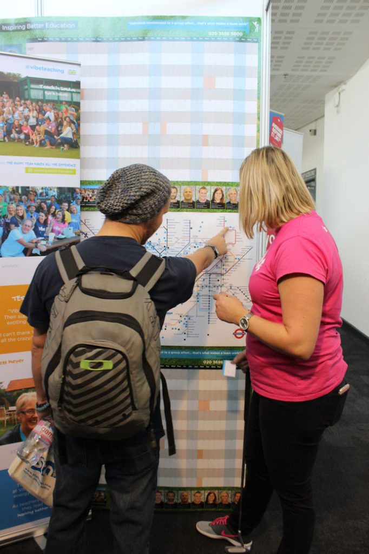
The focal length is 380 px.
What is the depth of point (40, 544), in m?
1.662
